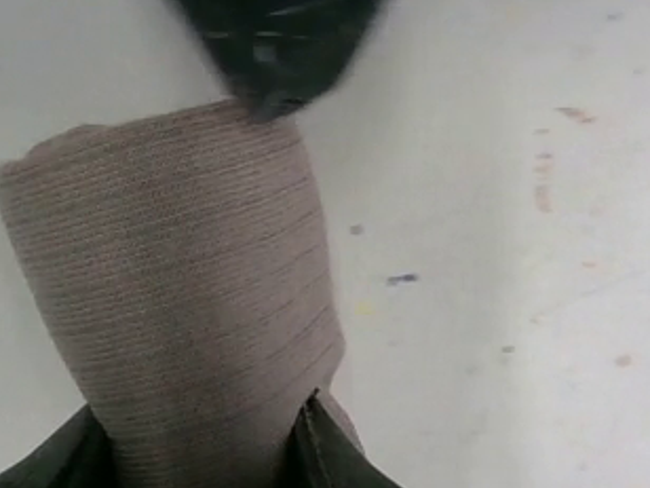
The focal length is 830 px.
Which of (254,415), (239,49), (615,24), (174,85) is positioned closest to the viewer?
(239,49)

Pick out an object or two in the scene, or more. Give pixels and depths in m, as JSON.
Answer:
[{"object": "grey-brown sock", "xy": [178, 290], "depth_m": 0.110}]

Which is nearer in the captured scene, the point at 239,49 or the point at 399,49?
the point at 239,49

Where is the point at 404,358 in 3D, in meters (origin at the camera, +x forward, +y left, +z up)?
(0.194, -0.018, -0.027)

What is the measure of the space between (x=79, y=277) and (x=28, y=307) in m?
0.066

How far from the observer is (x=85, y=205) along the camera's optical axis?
0.108m

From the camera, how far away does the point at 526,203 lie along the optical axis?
0.633 feet

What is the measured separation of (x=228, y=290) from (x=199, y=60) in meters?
0.069

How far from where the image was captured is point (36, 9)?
0.156 m

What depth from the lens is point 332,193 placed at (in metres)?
0.180

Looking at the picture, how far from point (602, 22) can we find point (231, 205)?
11.2 cm

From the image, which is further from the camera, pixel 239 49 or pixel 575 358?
pixel 575 358

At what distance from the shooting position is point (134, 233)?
108mm

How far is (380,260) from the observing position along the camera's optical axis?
0.613ft

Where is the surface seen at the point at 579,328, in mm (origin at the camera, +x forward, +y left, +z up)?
(204, -60, -21)

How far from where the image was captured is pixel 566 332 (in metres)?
0.204

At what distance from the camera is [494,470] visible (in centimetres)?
20.8

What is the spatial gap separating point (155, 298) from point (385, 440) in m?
0.104
